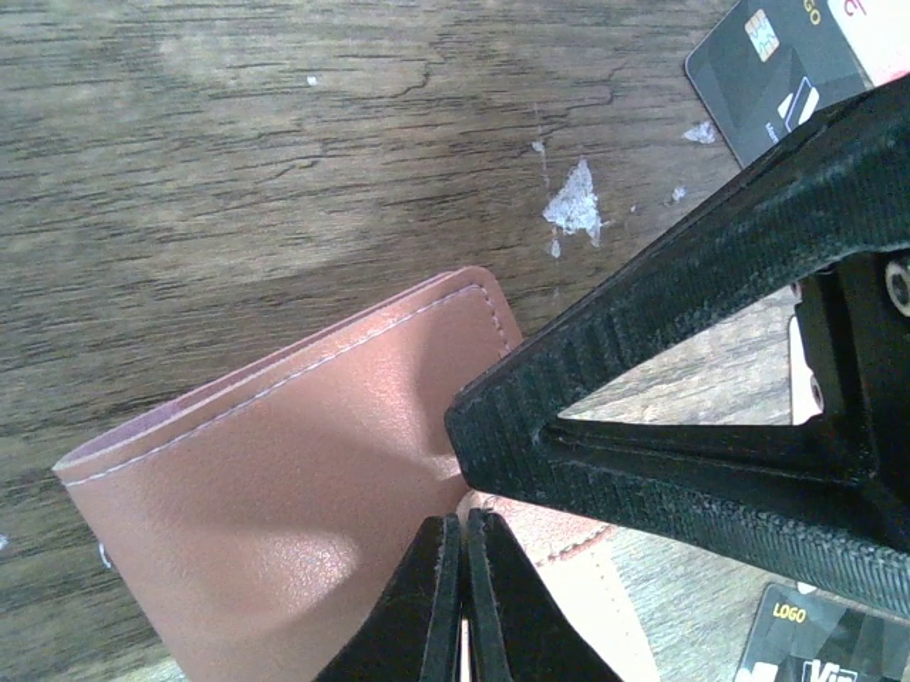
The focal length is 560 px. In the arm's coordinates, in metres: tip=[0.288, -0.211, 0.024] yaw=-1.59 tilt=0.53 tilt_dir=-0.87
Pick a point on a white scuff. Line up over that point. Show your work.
White scuff: pixel (570, 212)
Going straight down, the gripper lands at: (421, 505)
Error right in the image ~ 0.036 m
Error up in the image ~ 0.062 m
Image right, in the arm's axes = (cos(yaw), sin(yaw)) = (cos(-1.59), sin(-1.59)) = (-0.019, -1.000)
Image up, in the arm's axes = (-sin(yaw), cos(yaw)) = (1.000, -0.019)
Move = error right * image right + error up * image up = 0.036 * (-0.019, -1.000) + 0.062 * (1.000, -0.019) = (0.061, -0.037) m
New position = tip + move = (0.288, -0.211) + (0.061, -0.037) = (0.349, -0.248) m
Length of the move = sqrt(0.061**2 + (-0.037)**2) = 0.071 m
Lined up before moving (within 0.02 m)? 0.071 >= 0.02, so no
